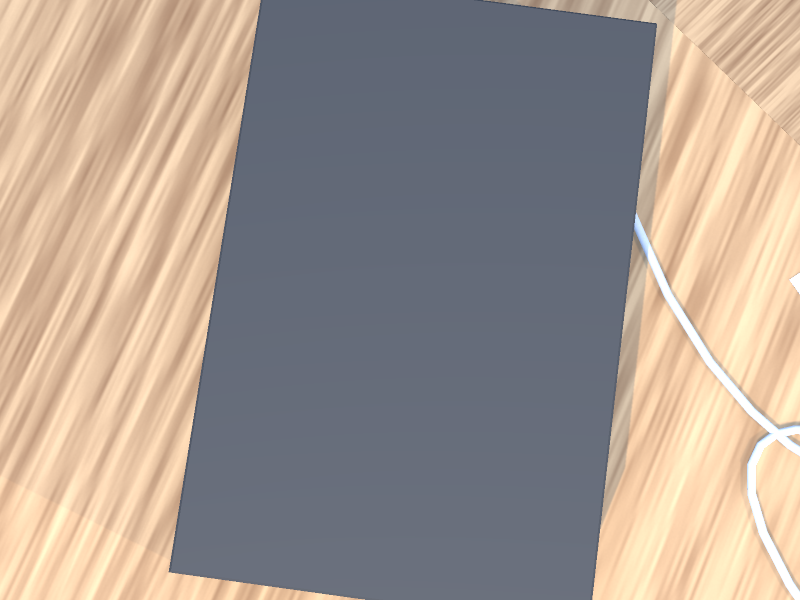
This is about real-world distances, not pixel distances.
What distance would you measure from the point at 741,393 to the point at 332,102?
7.68 inches

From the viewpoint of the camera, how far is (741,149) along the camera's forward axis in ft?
2.022

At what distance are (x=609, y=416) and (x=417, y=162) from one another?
108 millimetres

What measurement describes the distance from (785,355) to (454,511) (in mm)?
166

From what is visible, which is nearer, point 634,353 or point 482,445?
point 482,445

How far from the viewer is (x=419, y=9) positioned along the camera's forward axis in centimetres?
54.4

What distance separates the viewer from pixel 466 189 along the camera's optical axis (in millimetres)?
533

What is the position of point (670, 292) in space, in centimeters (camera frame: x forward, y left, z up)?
(60.3, -10.5, 0.3)

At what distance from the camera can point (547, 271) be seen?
1.732 ft

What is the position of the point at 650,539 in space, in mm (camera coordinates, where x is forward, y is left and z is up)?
(589, -95, -91)

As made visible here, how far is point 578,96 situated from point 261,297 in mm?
130

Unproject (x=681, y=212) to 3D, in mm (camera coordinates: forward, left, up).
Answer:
(612, -111, 34)

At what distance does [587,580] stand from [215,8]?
275 millimetres

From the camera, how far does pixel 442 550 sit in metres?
0.511

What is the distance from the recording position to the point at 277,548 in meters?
0.511

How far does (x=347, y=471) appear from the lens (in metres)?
0.515

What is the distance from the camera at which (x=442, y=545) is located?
0.511 metres

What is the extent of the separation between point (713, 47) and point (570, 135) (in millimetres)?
119

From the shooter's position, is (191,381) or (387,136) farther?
(191,381)

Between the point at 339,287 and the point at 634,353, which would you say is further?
the point at 634,353

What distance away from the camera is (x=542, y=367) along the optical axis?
52.2 centimetres
